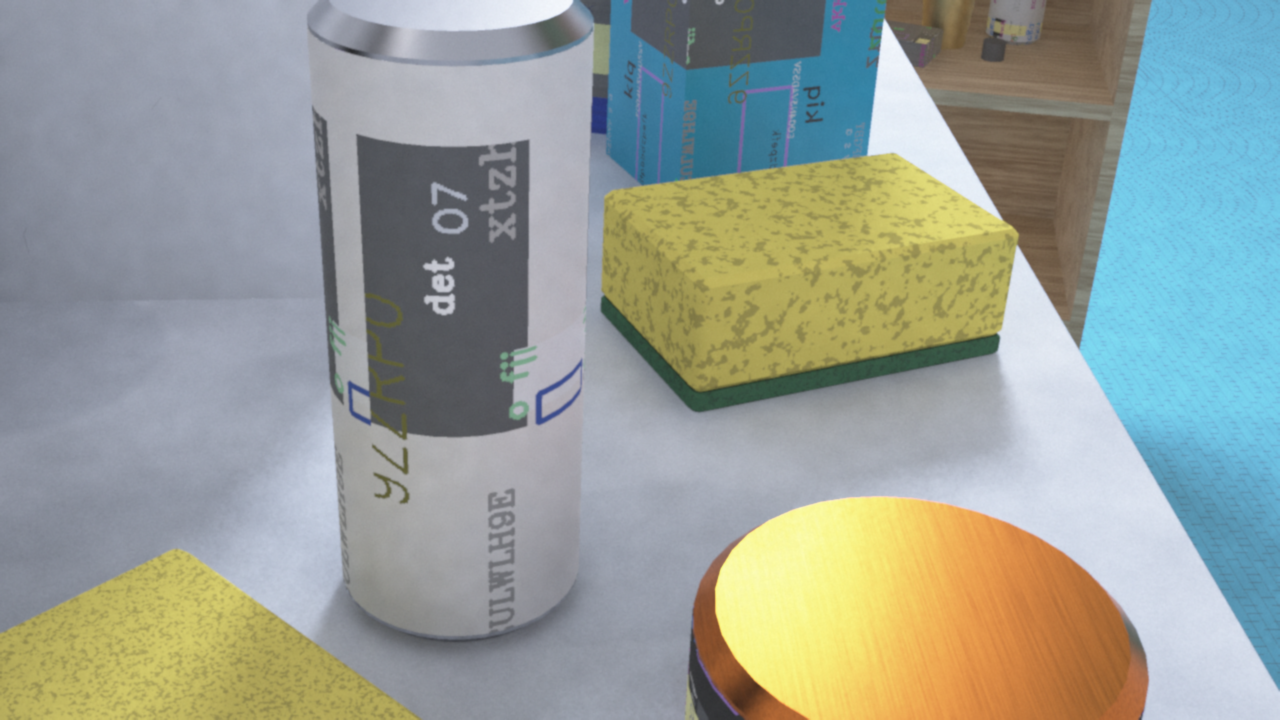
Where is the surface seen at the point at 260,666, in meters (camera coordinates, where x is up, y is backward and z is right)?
(-0.055, -0.272, -0.068)

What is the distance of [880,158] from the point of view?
47.7 centimetres

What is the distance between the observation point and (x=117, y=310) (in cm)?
45.2

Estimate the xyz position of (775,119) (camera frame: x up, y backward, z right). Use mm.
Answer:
(84, -528, 47)

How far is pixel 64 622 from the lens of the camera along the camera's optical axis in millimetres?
281

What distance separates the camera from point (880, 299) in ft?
1.382

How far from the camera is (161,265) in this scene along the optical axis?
17.86 inches

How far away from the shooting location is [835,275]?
410mm

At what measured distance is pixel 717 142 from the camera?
1.712 ft

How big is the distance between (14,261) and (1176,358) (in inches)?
81.60

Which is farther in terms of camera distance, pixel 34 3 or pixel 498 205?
pixel 34 3

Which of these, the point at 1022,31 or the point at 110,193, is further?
the point at 1022,31

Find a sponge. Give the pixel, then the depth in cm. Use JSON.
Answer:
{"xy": [802, 277], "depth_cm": 40.6}

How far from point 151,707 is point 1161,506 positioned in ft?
0.817

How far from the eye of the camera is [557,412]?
30.6 cm

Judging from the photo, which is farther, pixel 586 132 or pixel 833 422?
pixel 833 422

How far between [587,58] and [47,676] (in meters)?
0.147

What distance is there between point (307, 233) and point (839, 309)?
0.161 m
